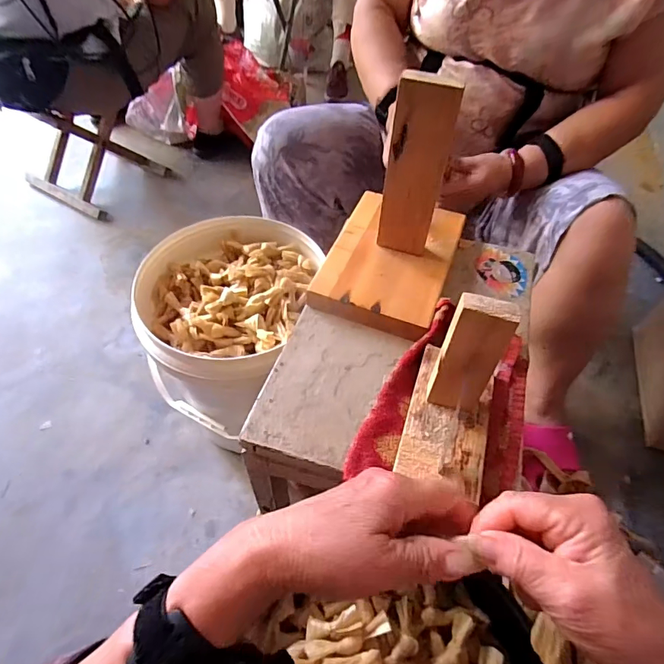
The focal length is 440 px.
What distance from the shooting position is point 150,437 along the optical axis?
35.12 inches

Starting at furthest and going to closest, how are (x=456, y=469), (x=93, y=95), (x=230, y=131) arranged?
(x=230, y=131), (x=93, y=95), (x=456, y=469)

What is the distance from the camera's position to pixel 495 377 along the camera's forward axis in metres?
0.44

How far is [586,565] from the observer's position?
0.731 ft

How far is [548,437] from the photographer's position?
82.4cm

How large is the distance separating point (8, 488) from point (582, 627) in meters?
0.96

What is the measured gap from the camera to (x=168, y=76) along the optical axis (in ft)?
4.49

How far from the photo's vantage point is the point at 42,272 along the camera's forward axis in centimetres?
116.5

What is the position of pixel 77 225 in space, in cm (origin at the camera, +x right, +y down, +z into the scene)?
(-72.9, -30.5, 126.9)

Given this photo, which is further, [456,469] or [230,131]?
[230,131]

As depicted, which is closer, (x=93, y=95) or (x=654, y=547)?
(x=654, y=547)

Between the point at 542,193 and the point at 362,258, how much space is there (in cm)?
34.1

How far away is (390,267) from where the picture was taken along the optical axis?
517mm

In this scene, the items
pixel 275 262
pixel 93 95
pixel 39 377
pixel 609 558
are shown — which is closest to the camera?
pixel 609 558

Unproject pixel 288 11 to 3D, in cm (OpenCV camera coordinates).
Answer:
(-17.7, -129.7, 179.6)

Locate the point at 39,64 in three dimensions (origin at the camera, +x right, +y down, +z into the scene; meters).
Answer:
(-0.654, -0.598, 0.990)

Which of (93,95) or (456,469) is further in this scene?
(93,95)

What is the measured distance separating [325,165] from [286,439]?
564 mm

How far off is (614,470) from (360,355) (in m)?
0.70

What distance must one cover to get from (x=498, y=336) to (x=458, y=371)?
50 millimetres

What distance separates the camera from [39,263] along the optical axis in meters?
1.19

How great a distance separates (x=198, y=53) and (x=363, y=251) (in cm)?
118.0

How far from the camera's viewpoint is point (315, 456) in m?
0.40
